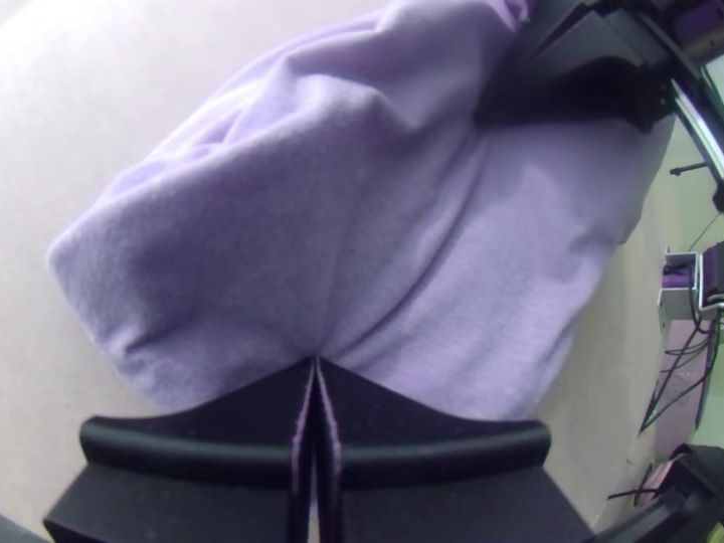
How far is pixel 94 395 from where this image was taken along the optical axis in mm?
75

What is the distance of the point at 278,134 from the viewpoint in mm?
85

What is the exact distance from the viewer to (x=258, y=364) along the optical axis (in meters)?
0.10

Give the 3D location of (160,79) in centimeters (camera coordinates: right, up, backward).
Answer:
(-6.2, 6.2, -8.4)

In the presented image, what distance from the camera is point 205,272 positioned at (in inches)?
3.42

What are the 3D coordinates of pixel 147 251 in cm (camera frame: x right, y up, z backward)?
(-5.5, 0.5, -7.7)

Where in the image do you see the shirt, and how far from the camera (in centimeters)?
(255, 241), 9.2 centimeters

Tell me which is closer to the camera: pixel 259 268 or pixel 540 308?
pixel 259 268

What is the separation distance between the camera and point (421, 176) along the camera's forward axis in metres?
0.12

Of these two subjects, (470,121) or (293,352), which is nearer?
(293,352)

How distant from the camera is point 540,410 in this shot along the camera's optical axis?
161mm

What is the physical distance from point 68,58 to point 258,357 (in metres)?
0.12

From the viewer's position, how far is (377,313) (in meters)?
0.12

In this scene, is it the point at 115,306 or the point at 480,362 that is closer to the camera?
the point at 115,306

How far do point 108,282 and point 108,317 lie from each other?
10mm

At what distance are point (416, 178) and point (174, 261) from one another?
0.09m

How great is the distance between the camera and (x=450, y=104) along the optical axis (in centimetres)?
12.8

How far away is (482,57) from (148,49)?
0.13 metres
